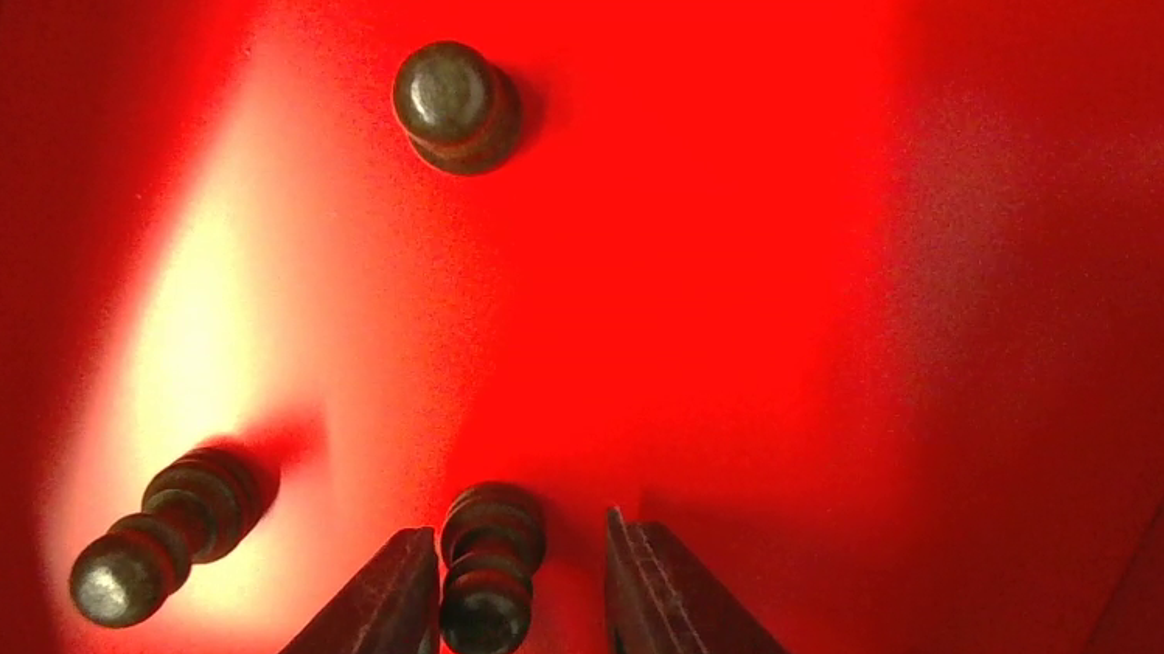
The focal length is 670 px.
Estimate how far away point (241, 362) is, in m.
0.099
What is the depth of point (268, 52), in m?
0.092
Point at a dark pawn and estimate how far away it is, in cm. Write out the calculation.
Location: (207, 497)
Opposite edges: (88, 617), (246, 460)
Size in the image = √((246 − 88)² + (617 − 460)²) = 223 px
Actual size ≈ 2.9 cm
Depth = focal length × actual size ÷ size in the image = 670 × 2.9 ÷ 223 = 8.7 cm
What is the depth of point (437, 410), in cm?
10.0
